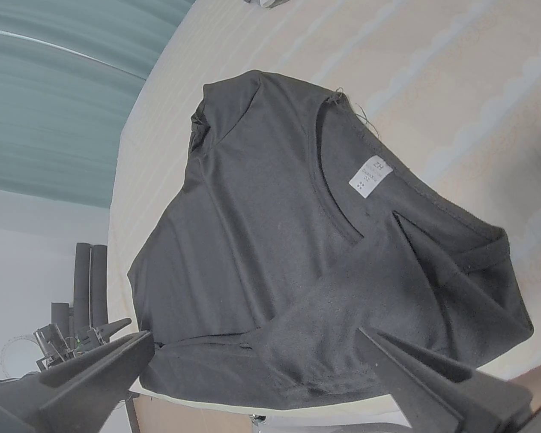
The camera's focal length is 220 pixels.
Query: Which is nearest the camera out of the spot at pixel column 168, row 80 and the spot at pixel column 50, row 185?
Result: spot at pixel column 168, row 80
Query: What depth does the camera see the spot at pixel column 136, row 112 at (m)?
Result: 0.976
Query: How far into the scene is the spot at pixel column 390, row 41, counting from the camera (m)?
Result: 0.170
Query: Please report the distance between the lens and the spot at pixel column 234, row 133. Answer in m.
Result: 0.306
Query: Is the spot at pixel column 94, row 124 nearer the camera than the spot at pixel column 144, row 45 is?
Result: No.
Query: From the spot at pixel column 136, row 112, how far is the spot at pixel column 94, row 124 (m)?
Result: 0.771
